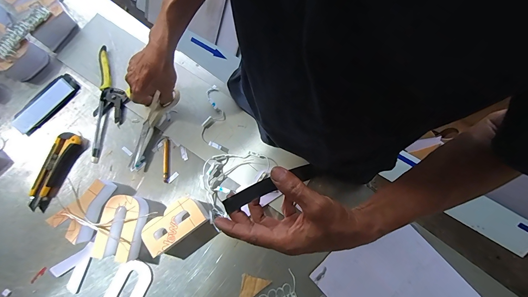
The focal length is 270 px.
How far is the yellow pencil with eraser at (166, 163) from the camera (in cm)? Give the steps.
Edge pixels: (166, 137), (165, 183)
Physical size across the line of sight: about 9.1 cm
Size in pixels = sqrt((166 - 165)^2 + (183 - 137)^2) = 46 px
Depth = focal length * physical size / size in pixels = 270 * 9.1 / 46 = 53.4 cm
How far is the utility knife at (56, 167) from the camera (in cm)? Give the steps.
Edge pixels: (76, 134), (29, 208)
Physical size across the line of sight: about 17.4 cm
Size in pixels = sqrt((76 - 29)^2 + (208 - 134)^2) = 88 px
Depth = focal length * physical size / size in pixels = 270 * 17.4 / 88 = 53.4 cm
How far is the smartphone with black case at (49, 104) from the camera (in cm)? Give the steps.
Edge pixels: (17, 129), (74, 79)
Physical size across the line of sight: about 16.1 cm
Size in pixels = sqrt((74 - 17)^2 + (129 - 79)^2) = 76 px
Depth = focal length * physical size / size in pixels = 270 * 16.1 / 76 = 57.2 cm
